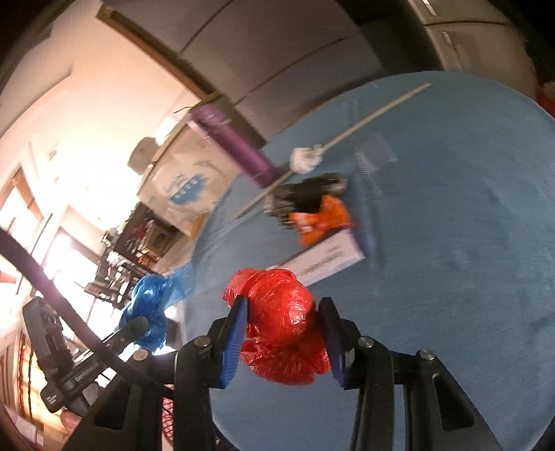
> Depth comparison between the point at x=390, y=284 and the point at x=279, y=134: which is farther?
point at x=279, y=134
> If I'm looking through this camera, how far away is the point at x=308, y=330 in millimeters?
107
> How far from the point at x=177, y=94 is the point at x=390, y=284 in millimeters?
1956
